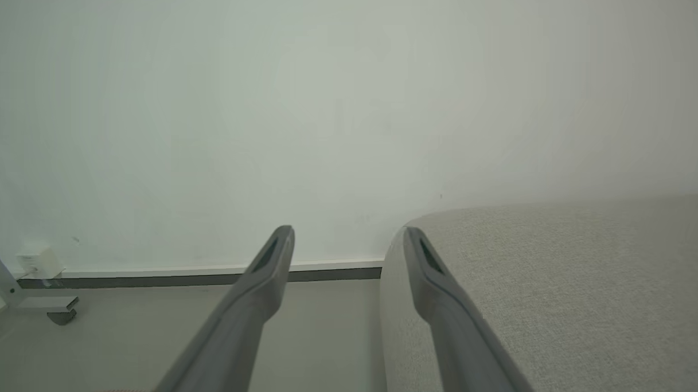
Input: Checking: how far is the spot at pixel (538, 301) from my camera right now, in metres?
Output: 0.257 m
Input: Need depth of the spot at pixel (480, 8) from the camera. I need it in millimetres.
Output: 537 mm
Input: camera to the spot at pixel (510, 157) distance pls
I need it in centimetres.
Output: 65.7 cm
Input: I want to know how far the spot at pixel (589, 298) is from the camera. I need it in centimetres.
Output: 24.5 cm
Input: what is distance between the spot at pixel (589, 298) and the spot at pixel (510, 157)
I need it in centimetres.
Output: 47.7 cm
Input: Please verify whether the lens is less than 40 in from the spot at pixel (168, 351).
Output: Yes
